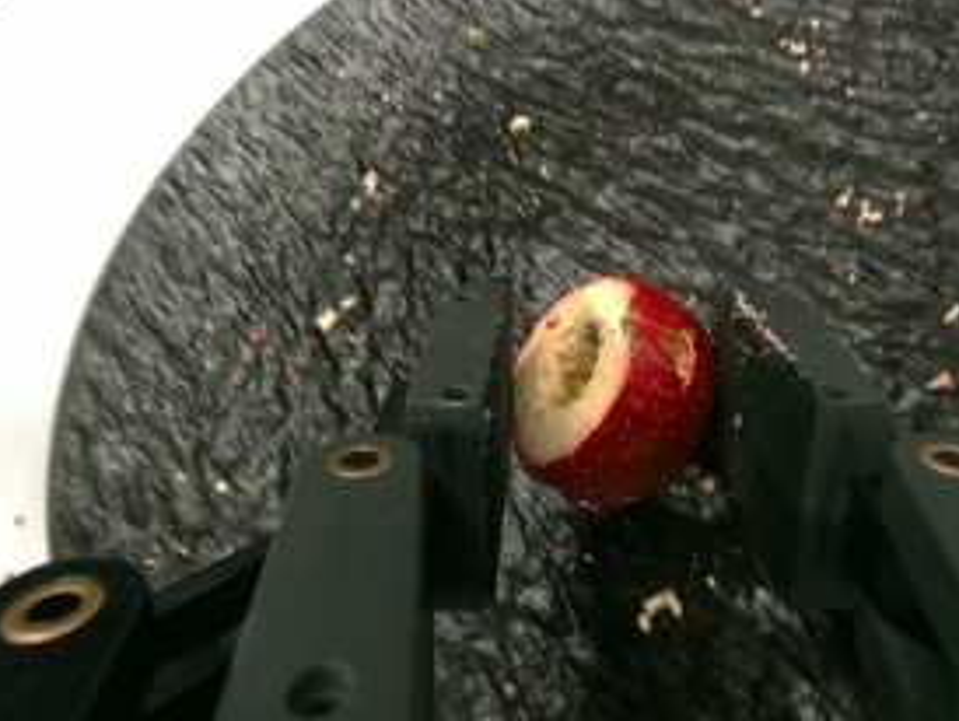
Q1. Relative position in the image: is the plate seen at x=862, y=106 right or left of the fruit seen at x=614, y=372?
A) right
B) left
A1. A)

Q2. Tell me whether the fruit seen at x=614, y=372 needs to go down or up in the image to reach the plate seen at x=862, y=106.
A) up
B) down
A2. A)

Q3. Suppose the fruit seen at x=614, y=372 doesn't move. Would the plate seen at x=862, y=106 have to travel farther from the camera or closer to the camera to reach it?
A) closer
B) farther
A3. A)

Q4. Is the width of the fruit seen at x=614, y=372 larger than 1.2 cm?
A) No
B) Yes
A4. B)

